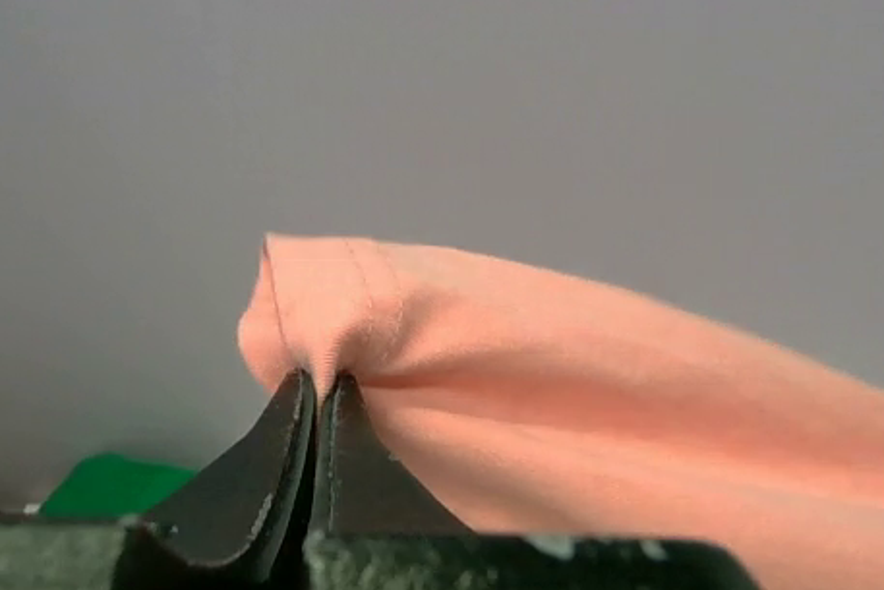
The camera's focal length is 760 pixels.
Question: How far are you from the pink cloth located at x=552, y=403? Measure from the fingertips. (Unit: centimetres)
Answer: The gap is 4.5 cm.

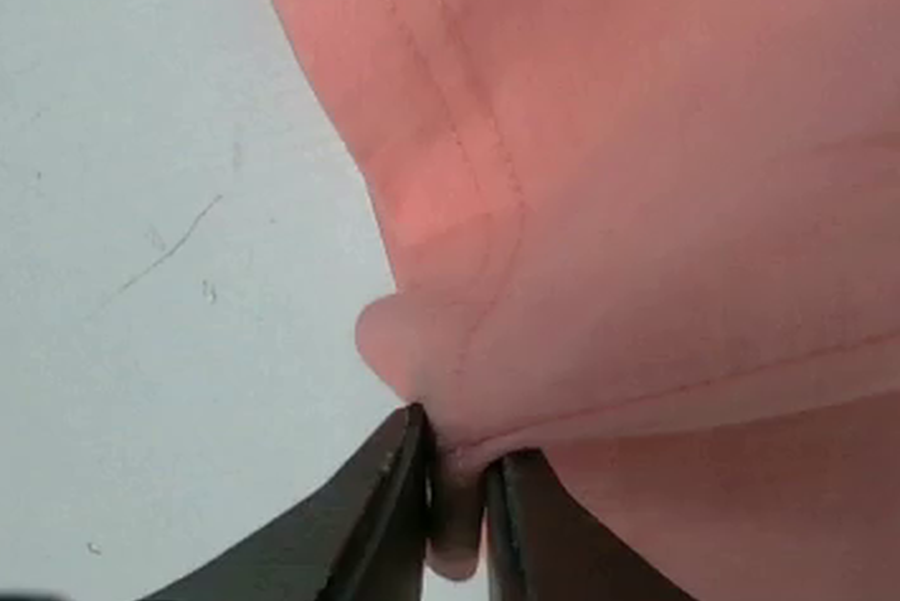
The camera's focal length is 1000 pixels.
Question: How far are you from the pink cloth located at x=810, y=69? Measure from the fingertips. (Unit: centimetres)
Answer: The gap is 7.5 cm.

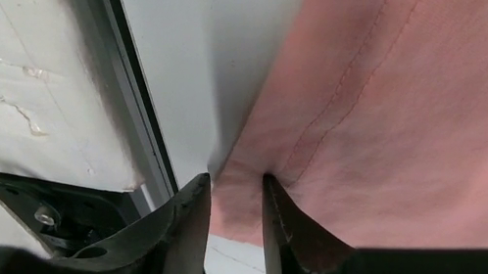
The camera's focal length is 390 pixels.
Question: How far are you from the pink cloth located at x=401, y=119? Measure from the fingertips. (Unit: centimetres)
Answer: The gap is 6.7 cm.

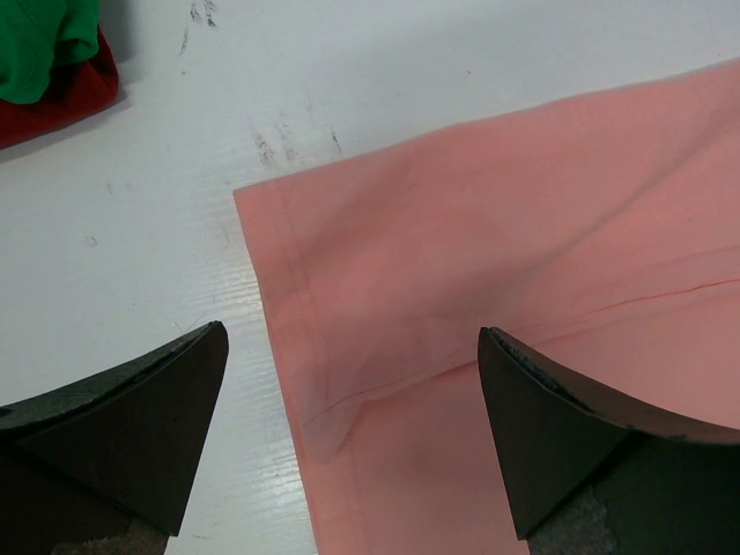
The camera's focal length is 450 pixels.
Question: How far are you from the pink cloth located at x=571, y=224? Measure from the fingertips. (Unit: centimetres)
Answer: The gap is 14.8 cm.

